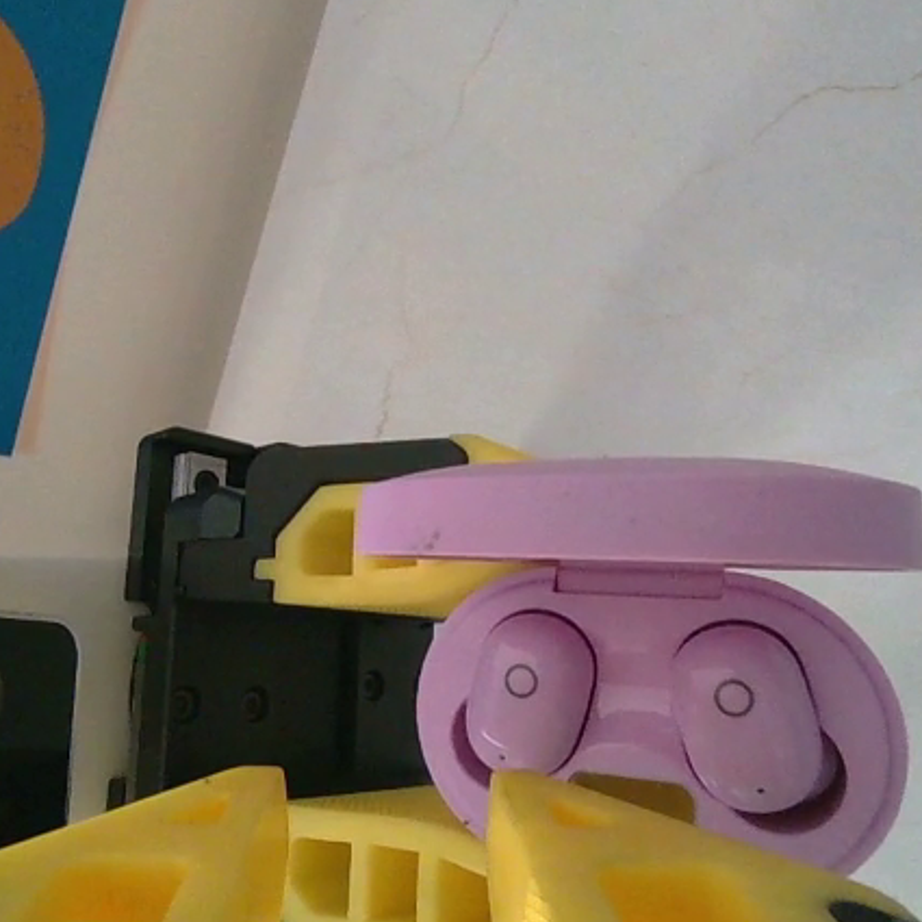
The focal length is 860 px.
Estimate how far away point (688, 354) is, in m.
0.412
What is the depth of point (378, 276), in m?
0.576
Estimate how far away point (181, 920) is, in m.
0.061
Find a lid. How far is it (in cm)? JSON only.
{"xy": [588, 513], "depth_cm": 7.6}
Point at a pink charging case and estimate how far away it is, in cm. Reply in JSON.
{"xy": [643, 671], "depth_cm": 10.2}
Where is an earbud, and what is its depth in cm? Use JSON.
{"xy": [758, 751], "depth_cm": 9.4}
